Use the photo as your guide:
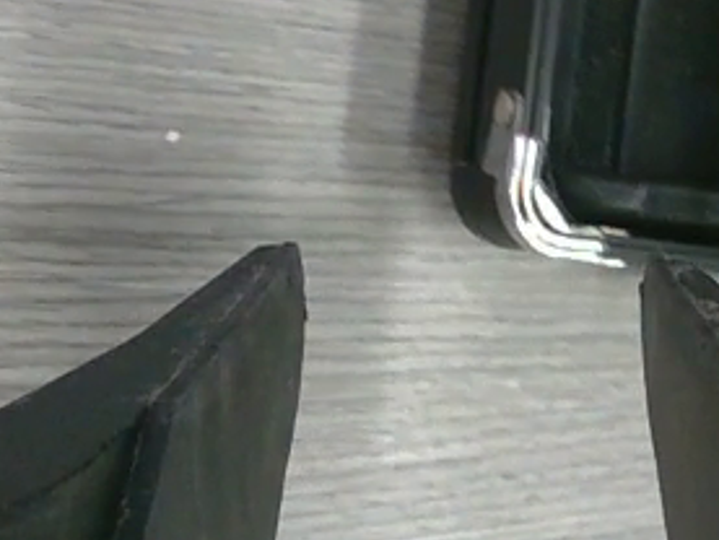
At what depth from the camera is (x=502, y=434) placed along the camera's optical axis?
22.7cm

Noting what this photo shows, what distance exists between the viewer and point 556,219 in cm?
18.5

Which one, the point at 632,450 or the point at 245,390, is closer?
the point at 245,390

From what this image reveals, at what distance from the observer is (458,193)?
0.667 feet

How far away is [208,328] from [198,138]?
9.0 cm

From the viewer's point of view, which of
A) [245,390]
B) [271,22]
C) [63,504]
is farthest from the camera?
[271,22]

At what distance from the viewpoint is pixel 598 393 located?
0.767ft

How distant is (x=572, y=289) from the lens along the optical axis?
229mm

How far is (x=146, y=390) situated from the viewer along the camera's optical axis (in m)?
0.097

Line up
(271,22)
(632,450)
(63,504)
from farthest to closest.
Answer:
(632,450) → (271,22) → (63,504)

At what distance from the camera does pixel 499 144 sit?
18.5 cm

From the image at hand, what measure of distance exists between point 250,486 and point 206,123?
92 mm

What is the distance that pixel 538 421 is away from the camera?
229 mm

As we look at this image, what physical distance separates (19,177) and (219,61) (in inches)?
1.50

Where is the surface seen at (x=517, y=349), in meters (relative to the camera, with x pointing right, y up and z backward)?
(0.032, -0.016, -0.226)

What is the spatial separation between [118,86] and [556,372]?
10.3cm

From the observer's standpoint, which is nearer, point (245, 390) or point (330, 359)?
point (245, 390)

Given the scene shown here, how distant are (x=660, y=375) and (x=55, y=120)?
0.362ft

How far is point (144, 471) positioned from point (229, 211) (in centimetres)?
11.9

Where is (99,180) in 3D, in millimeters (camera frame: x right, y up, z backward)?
(-43, 15, -193)

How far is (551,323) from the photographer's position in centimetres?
22.8

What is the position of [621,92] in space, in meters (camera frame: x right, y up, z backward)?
(0.053, 0.035, -0.218)
